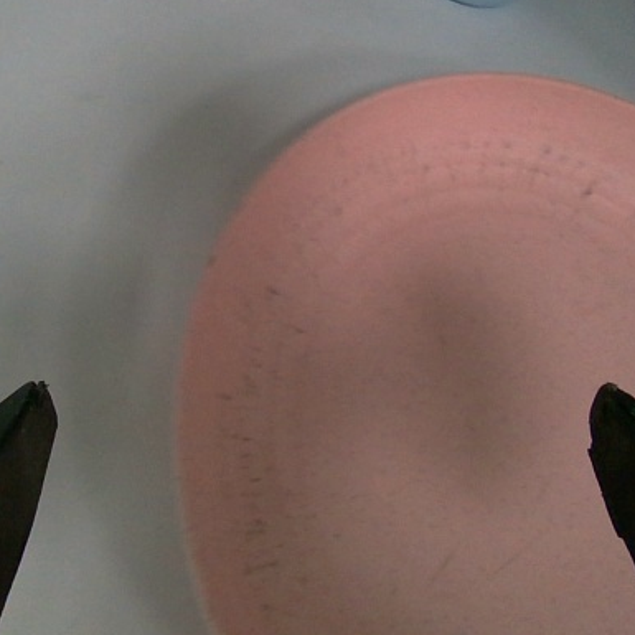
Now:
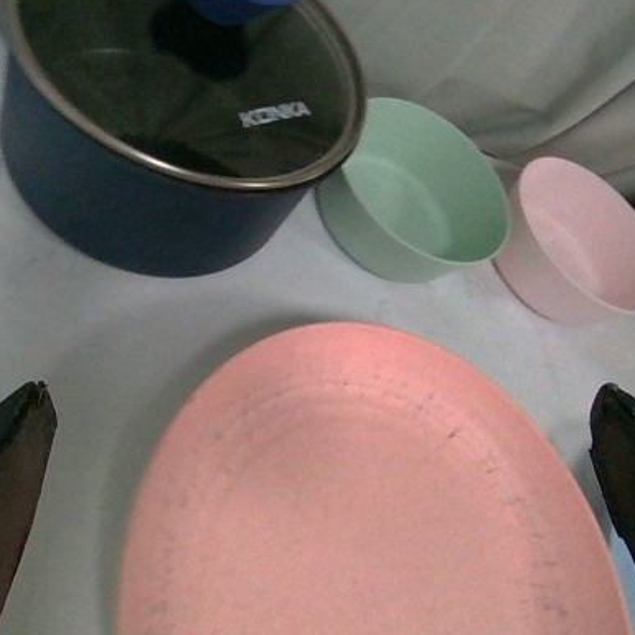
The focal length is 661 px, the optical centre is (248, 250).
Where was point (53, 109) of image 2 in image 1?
out of view
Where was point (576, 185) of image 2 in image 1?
out of view
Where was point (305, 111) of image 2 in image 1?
out of view
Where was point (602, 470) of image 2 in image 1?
on the gripper
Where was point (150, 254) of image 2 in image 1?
out of view
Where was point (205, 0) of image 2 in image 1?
out of view
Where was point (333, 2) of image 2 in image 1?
out of view
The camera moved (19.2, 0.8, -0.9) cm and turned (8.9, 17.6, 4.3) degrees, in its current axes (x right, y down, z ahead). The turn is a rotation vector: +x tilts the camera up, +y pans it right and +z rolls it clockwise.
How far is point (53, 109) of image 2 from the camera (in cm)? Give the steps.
In image 1: out of view, so can't triangulate
Estimated depth ≈ 24.1 cm
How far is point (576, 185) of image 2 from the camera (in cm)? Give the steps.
In image 1: out of view, so can't triangulate
Estimated depth ≈ 46.0 cm
